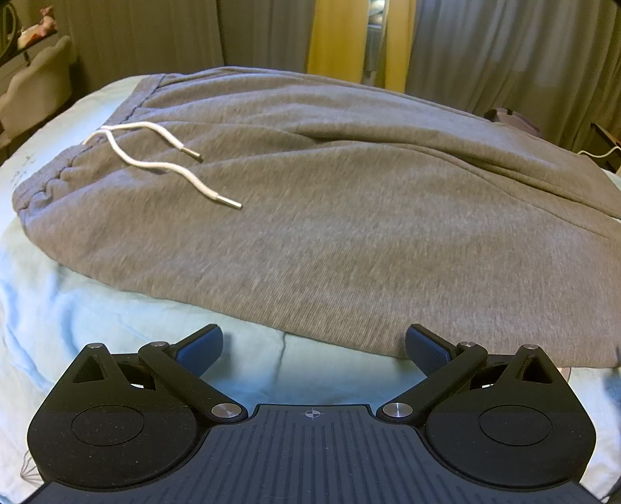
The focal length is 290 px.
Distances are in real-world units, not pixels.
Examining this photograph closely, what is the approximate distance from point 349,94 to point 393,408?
0.423 meters

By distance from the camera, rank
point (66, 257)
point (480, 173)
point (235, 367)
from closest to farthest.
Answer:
point (235, 367), point (66, 257), point (480, 173)

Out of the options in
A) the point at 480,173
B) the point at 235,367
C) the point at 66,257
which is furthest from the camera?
the point at 480,173

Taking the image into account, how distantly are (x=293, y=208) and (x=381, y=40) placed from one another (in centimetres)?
101.8

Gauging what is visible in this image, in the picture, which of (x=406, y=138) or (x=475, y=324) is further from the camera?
(x=406, y=138)

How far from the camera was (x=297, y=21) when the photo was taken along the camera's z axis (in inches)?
32.19

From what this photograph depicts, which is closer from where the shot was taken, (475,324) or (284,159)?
(475,324)

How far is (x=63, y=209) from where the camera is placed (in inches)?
8.03

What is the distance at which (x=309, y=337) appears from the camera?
169 mm

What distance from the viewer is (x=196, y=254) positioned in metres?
0.195

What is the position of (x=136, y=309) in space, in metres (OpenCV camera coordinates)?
(-0.114, 0.034, 0.167)

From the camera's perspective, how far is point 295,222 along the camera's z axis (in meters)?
0.219

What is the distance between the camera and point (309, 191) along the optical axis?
0.241m

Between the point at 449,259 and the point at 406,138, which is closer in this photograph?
the point at 449,259

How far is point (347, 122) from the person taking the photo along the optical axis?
275mm

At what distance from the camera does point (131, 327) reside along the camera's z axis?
15.9cm

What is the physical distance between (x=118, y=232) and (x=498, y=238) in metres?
0.330

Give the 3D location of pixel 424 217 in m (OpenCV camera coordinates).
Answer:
(0.095, -0.033, 0.233)

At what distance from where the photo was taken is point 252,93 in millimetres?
306

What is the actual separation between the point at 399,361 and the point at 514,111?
1381 mm

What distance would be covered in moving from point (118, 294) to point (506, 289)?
296mm

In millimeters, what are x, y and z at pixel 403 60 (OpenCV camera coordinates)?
(349, -736, 878)

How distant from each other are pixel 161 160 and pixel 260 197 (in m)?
0.114
